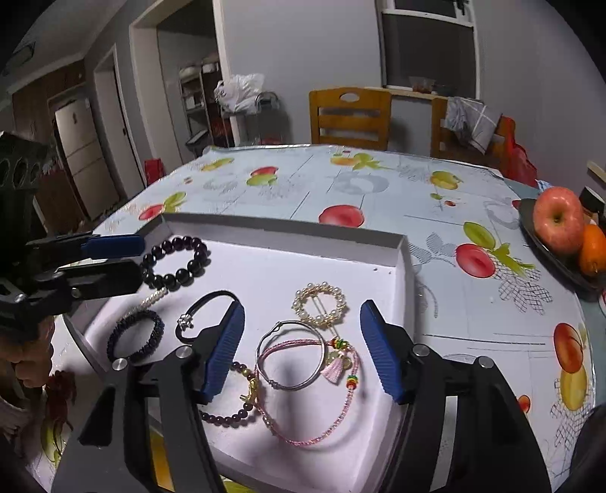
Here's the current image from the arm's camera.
distance camera to the spot at pixel (303, 68) - 97.1 cm
farthest of the spot at pixel (227, 76) and the spot at pixel (408, 91) - The spot at pixel (227, 76)
depth excess of the spot at pixel (438, 75) over the spot at pixel (295, 298) - 60.3 cm
measured distance the spot at pixel (356, 416) to the spot at pixel (249, 294) - 12.8 cm
the spot at pixel (249, 294) distance to camera - 19.3 cm
the spot at pixel (408, 91) distance from the spot at pixel (295, 298) - 118.2 cm
